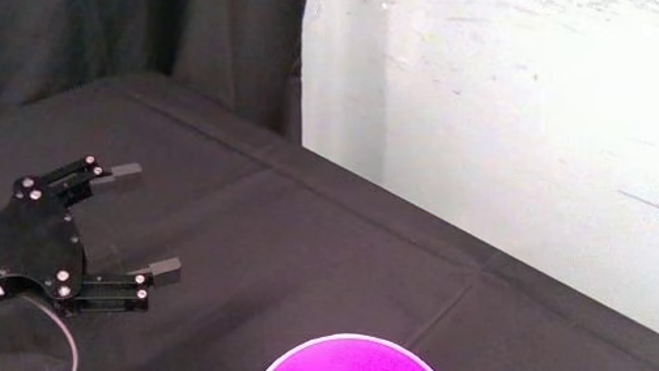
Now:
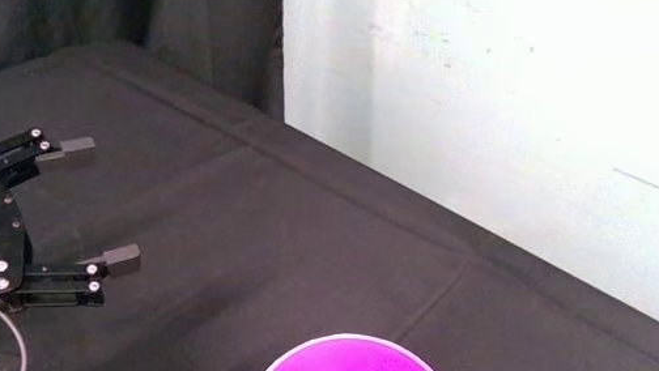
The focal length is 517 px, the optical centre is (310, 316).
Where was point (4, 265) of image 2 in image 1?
[65, 275]
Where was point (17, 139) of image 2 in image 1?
[74, 165]
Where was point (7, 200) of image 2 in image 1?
[67, 218]
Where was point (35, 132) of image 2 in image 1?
[90, 159]
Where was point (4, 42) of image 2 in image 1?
[46, 74]
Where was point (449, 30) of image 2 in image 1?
[458, 60]
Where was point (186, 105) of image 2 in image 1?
[212, 131]
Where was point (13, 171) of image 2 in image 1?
[71, 193]
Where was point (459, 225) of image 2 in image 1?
[467, 242]
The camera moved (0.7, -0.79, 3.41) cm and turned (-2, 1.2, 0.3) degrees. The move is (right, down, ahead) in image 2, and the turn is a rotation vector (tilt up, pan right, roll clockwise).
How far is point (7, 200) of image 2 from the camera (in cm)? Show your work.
In image 1: (67, 218)
Lens distortion: small
With the camera's turn undone = (67, 218) rotated by (2, -1.2, -0.3) degrees = (51, 199)
Disparity in x = 51 − 7 = 44 px
Pixels from centre = 51 − 310 = -259 px
Depth = (focal length × move right − pixels from centre × move ahead) / disparity = (517 × 0.7 − (-259) × 3.41) / 44 = (361.9 − (-883.19)) / 44 = 1245.09 / 44 = 28.3 cm
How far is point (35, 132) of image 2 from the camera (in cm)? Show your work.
In image 1: (90, 159)
Lens distortion: small
With the camera's turn undone = (90, 159) rotated by (2, -1.2, -0.3) degrees = (74, 139)
Disparity in x = 74 − 35 = 39 px
Pixels from centre = 74 − 310 = -236 px
Depth = (focal length × move right − pixels from centre × move ahead) / disparity = (517 × 0.7 − (-236) × 3.41) / 39 = (361.9 − (-804.76)) / 39 = 1166.66 / 39 = 29.9 cm
